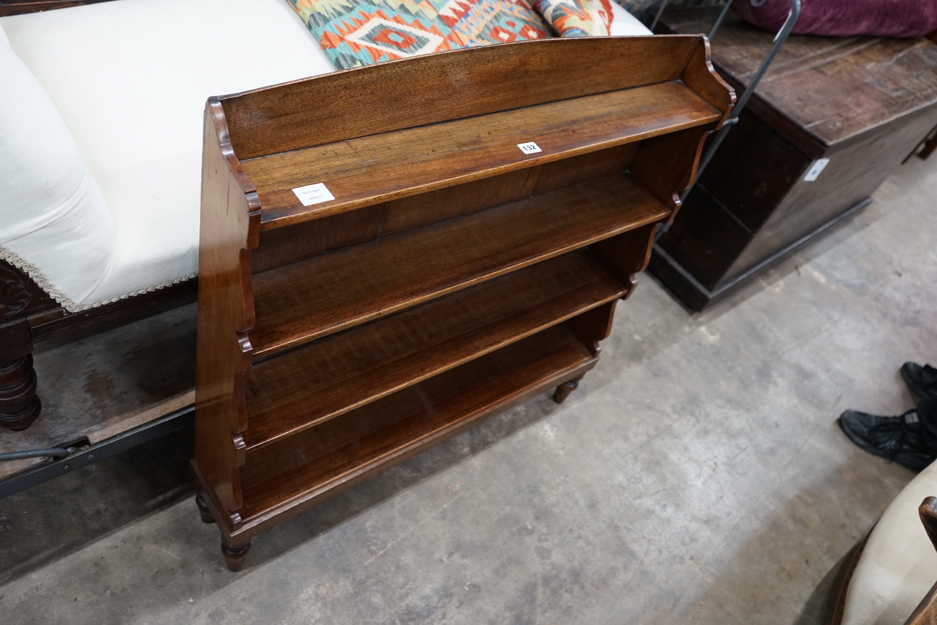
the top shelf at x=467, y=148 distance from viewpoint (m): 1.5
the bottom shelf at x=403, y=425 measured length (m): 0.8
